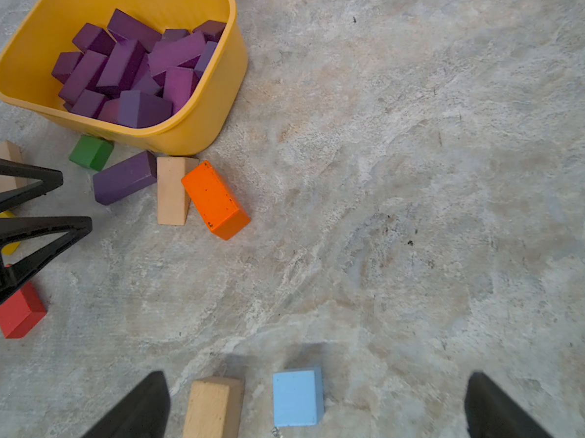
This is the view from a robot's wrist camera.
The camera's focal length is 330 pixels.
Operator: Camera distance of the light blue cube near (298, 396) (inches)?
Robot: 9.4in.
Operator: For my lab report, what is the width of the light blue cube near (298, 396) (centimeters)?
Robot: 3.6cm.
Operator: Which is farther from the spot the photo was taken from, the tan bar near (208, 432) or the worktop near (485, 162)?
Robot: The worktop.
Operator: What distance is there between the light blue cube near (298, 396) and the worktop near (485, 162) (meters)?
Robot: 0.246m.
